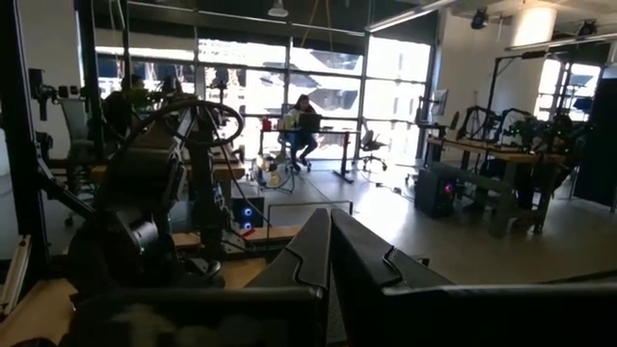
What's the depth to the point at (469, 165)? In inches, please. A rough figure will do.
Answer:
150 inches
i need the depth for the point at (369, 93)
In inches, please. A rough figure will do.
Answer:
197 inches
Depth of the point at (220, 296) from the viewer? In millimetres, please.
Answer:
35 millimetres
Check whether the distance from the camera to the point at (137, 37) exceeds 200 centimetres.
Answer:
yes
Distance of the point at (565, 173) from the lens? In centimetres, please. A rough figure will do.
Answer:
354 centimetres
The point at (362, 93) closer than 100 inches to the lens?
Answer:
no
